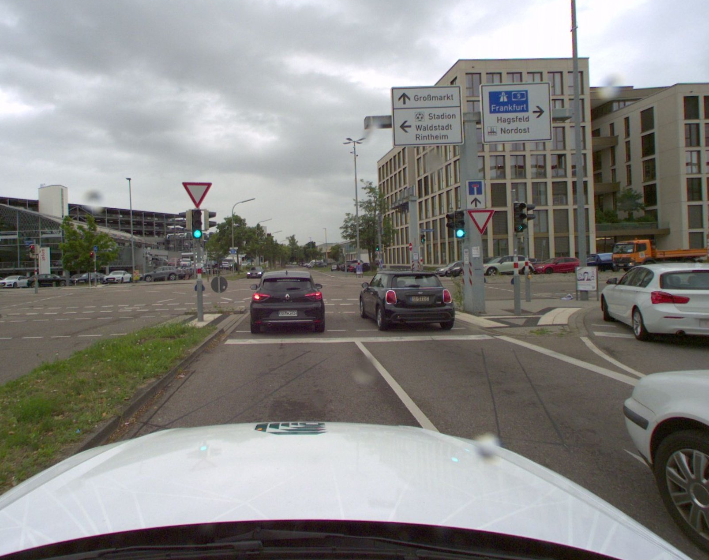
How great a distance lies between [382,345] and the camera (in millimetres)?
8246

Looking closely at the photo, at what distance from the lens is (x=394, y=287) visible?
9.96m

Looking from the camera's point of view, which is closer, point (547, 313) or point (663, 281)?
point (663, 281)

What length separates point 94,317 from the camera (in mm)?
12943

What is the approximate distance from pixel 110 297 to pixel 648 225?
6856 cm

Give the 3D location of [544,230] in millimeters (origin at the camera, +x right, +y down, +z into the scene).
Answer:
(23478, -6423, 59466)

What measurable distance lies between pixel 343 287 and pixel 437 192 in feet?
140

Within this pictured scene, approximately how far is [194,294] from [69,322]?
10.2m

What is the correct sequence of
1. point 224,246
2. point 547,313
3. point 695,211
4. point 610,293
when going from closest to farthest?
1. point 610,293
2. point 547,313
3. point 224,246
4. point 695,211

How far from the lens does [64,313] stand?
14530 mm

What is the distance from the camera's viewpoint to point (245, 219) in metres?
52.8

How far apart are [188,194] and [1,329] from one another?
6372mm

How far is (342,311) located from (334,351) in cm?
643

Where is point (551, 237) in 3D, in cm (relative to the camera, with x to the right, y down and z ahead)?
(2419, -544, 5923)

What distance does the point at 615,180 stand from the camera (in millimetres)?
73297

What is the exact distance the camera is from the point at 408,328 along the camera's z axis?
34.3 feet

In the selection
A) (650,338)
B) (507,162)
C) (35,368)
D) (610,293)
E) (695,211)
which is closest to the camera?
(35,368)

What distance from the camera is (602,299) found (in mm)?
11786

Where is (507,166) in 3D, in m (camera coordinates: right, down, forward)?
(18.65, -14.27, 57.57)

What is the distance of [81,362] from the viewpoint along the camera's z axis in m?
5.79

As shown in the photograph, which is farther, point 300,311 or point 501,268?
point 501,268

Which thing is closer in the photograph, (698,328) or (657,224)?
(698,328)

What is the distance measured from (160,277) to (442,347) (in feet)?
146
